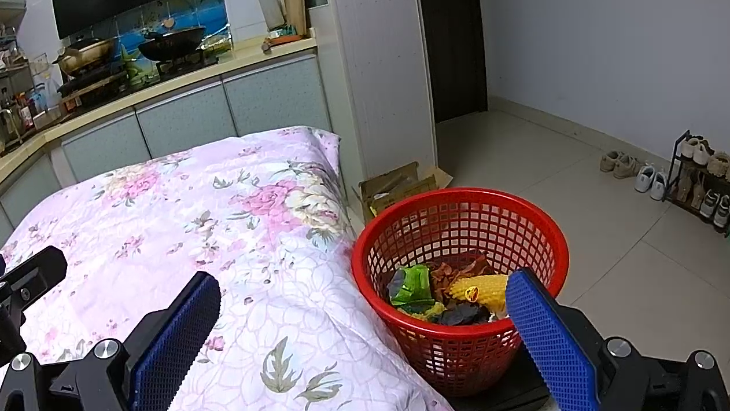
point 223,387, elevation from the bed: 0.000 metres
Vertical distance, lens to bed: 0.206 metres
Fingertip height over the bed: 0.114 metres
